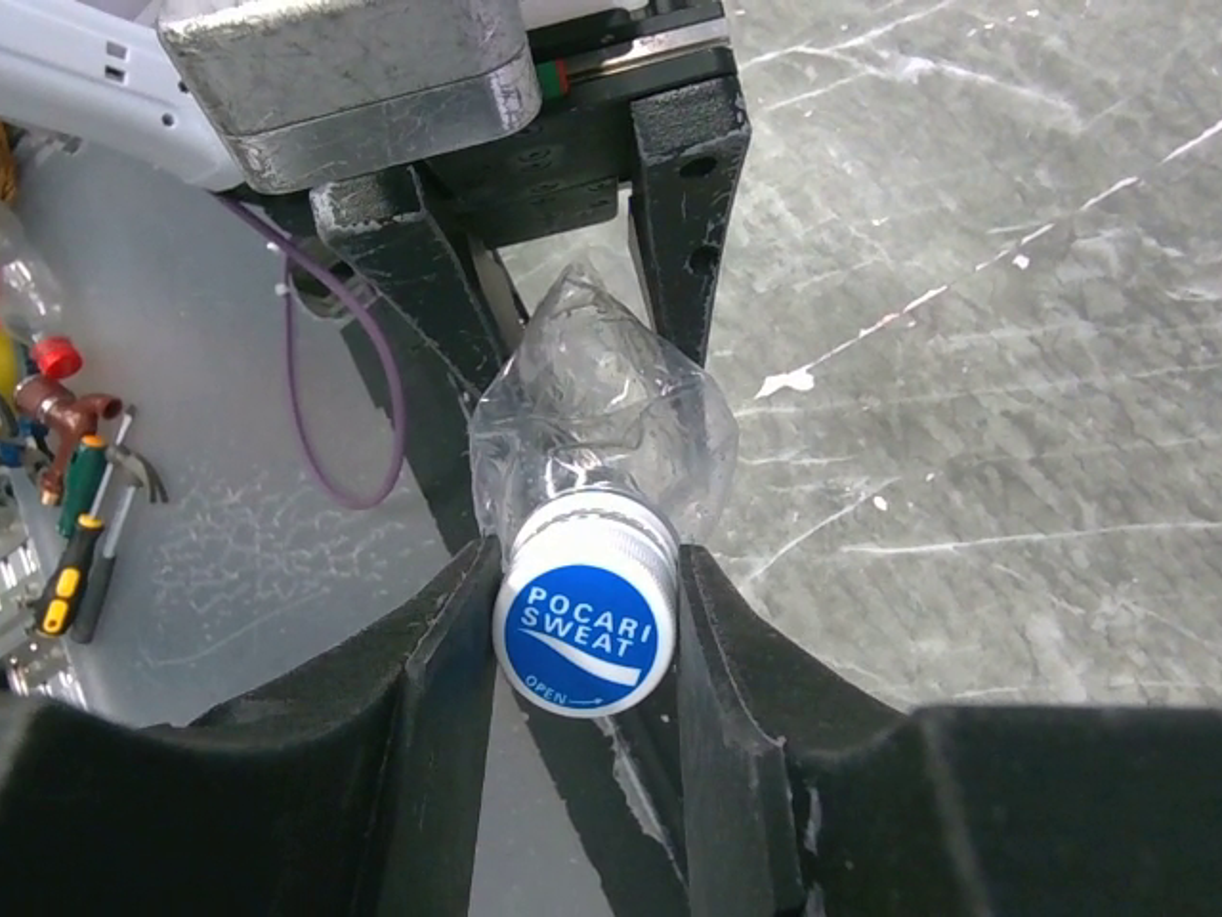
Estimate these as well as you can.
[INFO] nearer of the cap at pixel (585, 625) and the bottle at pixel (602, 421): the cap
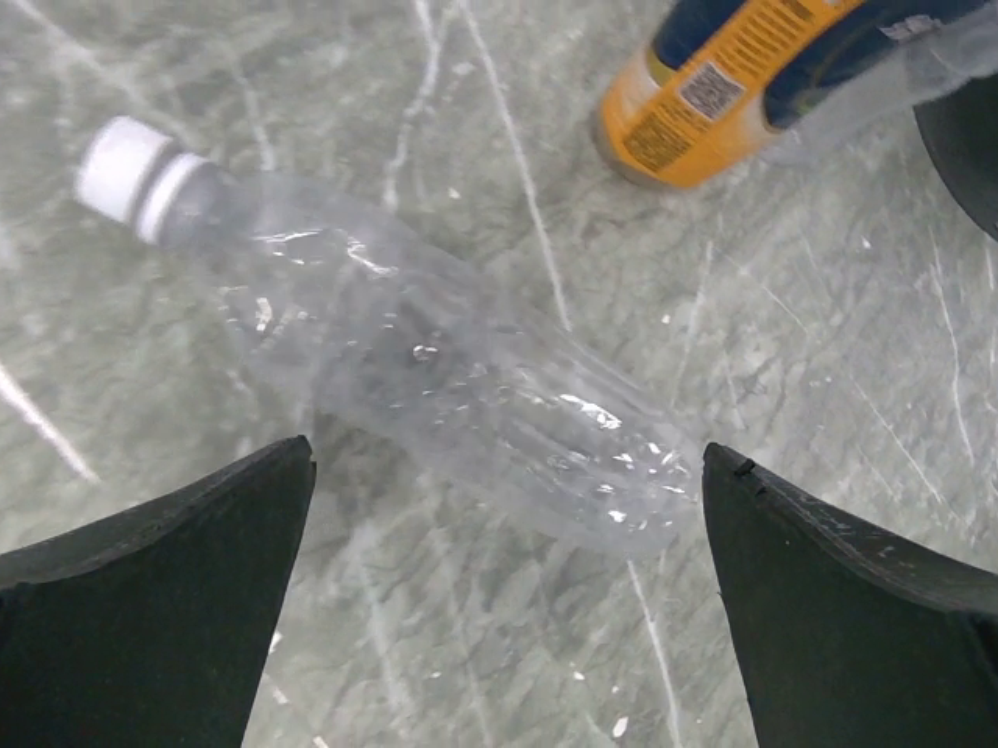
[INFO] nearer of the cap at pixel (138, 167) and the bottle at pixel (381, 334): the cap
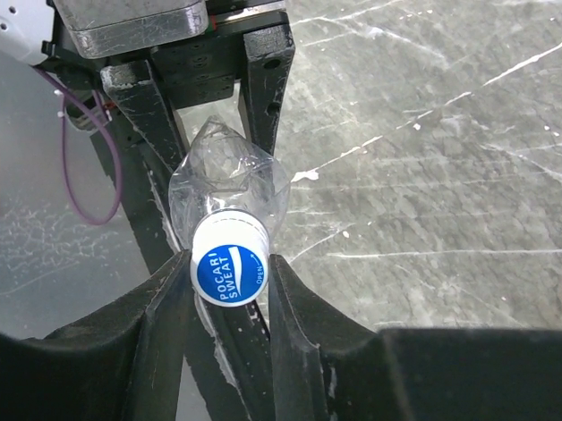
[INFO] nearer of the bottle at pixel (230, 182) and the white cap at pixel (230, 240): the white cap
